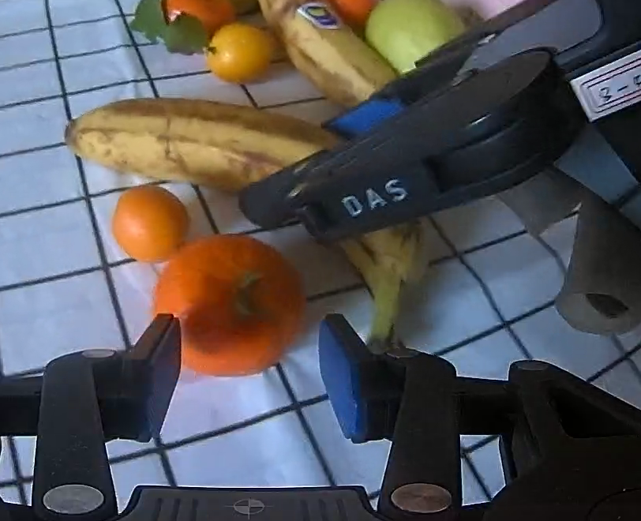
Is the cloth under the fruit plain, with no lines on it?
No, the cloth has a pattern of dark grid lines.

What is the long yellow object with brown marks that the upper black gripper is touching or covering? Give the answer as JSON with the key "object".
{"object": "banana"}

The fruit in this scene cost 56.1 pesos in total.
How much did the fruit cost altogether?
The fruit cost 56.1 pesos altogether.

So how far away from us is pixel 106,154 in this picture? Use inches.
9.1

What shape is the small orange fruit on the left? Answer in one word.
Round

